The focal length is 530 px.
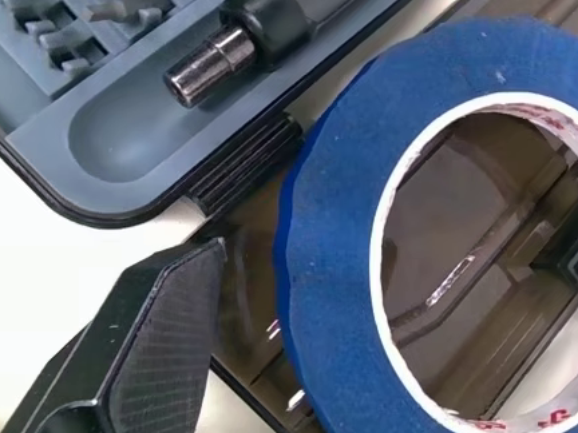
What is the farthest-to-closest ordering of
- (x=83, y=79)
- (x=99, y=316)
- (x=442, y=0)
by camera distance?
(x=442, y=0) > (x=83, y=79) > (x=99, y=316)

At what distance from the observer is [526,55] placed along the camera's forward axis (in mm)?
129

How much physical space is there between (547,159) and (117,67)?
12.4 centimetres

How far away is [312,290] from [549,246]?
8.6cm

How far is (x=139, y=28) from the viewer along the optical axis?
11.3 centimetres

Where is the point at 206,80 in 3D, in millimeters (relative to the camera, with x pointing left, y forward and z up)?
(17, 111, 28)

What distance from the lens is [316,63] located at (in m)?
0.126

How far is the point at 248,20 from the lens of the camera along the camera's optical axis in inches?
4.50

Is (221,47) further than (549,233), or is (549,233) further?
(549,233)

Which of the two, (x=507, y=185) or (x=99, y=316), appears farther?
(x=507, y=185)

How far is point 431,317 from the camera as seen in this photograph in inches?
5.45

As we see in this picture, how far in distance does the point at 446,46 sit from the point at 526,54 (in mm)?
24

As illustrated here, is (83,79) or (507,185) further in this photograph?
(507,185)

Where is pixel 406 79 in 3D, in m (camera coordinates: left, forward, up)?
(-0.027, 0.119, 0.031)

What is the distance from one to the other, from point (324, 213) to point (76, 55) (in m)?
0.059

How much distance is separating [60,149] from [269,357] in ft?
0.206

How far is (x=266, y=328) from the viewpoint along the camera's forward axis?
0.404 feet

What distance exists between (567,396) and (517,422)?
0.80 inches

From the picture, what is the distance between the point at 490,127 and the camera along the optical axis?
0.489ft

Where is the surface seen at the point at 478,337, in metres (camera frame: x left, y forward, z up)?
(-0.053, 0.143, -0.034)

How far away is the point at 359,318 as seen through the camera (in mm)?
109

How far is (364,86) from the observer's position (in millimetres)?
116

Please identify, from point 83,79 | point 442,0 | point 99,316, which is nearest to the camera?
point 99,316
